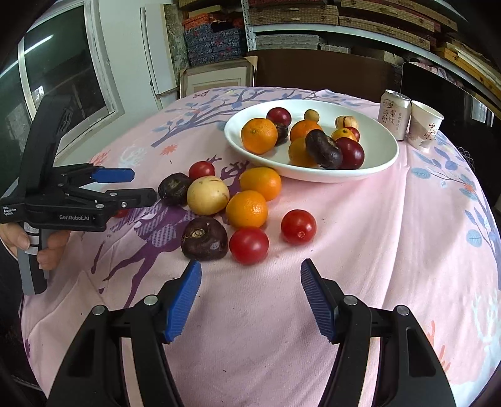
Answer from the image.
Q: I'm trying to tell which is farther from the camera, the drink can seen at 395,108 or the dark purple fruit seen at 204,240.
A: In this photo, of the drink can seen at 395,108 and the dark purple fruit seen at 204,240, the more distant one is the drink can.
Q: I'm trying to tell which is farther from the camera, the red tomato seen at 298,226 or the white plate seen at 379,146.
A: In this photo, of the red tomato seen at 298,226 and the white plate seen at 379,146, the more distant one is the white plate.
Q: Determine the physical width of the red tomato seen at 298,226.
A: A gripper closing on the red tomato seen at 298,226 needs an opening of about 2.9 centimeters.
